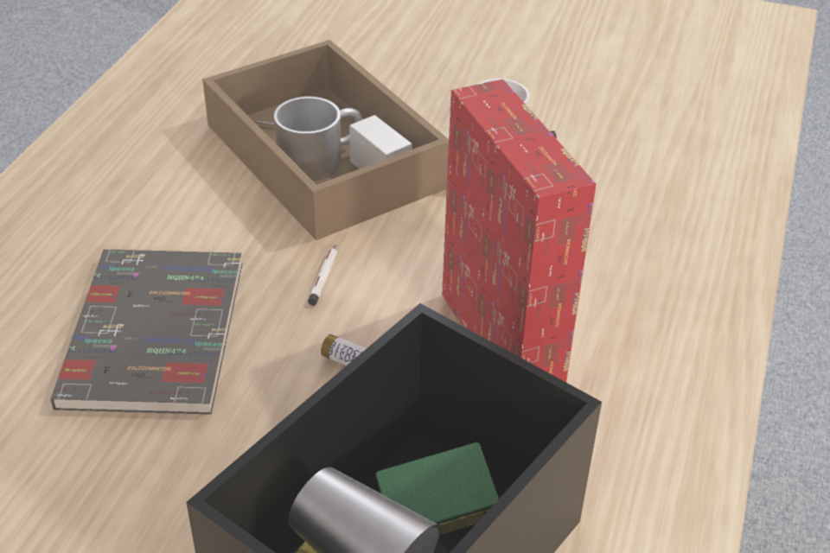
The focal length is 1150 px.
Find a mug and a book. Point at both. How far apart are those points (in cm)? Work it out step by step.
Mug: at (312, 145), depth ≈ 147.1 cm
Book: at (150, 333), depth ≈ 126.7 cm
Difference across the image ≈ 28.1 cm
Depth difference = 147.1 − 126.7 = 20.4 cm
Total distance = √(difference across the image² + depth difference²) = √(28.1² + 20.4²) = 34.7 cm
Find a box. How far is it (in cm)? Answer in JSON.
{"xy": [513, 226], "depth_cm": 109.9}
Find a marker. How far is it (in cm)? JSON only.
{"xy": [322, 276], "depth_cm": 135.4}
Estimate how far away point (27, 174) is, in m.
1.513
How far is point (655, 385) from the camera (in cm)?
124.5
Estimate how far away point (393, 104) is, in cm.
152.8
